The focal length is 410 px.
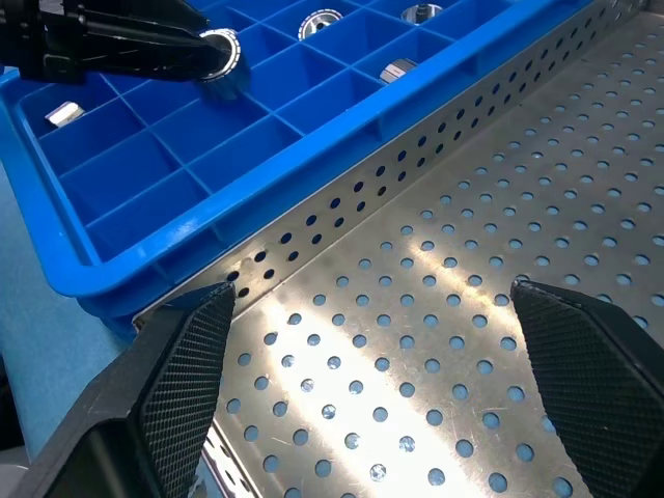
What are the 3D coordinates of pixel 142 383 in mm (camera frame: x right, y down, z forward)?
(-27, 20, 61)

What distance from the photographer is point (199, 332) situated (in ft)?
0.259

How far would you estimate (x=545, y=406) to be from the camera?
8.7 cm

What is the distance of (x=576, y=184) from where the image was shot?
229 millimetres

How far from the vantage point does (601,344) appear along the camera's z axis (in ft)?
0.228

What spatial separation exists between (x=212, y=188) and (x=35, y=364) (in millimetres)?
127

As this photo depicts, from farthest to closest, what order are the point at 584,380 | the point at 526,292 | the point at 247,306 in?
the point at 247,306 → the point at 526,292 → the point at 584,380

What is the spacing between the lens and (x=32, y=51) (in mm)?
186

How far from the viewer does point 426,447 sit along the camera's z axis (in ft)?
0.531

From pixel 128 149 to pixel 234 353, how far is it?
0.138m

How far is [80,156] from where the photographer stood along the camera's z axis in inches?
10.63

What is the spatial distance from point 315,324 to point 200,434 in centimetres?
12.5

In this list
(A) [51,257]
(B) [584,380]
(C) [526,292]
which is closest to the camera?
(B) [584,380]

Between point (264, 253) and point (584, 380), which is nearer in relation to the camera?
point (584, 380)

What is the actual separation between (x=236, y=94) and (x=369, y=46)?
0.407 feet

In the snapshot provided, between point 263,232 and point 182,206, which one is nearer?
point 263,232

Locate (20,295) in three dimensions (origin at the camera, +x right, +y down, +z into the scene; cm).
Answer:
(-17.7, 2.7, 23.6)

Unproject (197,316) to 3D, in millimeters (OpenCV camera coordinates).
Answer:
(-25, 13, 79)

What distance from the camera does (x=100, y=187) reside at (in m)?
0.242

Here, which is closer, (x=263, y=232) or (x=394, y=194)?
(x=263, y=232)

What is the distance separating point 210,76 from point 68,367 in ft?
0.576

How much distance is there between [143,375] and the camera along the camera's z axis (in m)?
0.062

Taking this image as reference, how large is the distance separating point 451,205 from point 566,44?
148 millimetres
